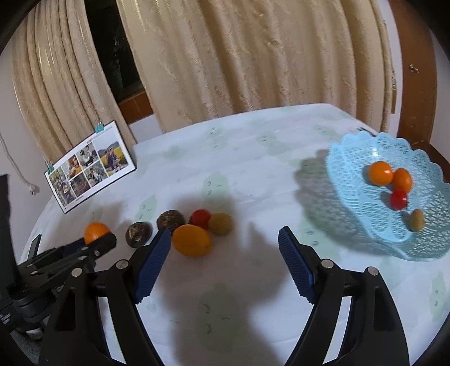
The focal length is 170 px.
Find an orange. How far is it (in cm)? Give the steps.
Position in the image: (191, 240)
Endpoints: (187, 256), (195, 225)
Size in the image = √((195 − 187)² + (256 − 225)²) = 32 px
Actual size ≈ 3.4 cm
Distance = focal length × actual size ÷ size in the image = 170 × 3.4 ÷ 32 = 18.1 cm
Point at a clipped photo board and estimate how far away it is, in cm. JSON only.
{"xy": [100, 159], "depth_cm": 35.9}
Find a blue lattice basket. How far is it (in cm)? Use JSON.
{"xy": [349, 159], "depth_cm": 19.3}
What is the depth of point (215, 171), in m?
0.296
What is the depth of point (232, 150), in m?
0.337
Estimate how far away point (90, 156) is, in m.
0.347
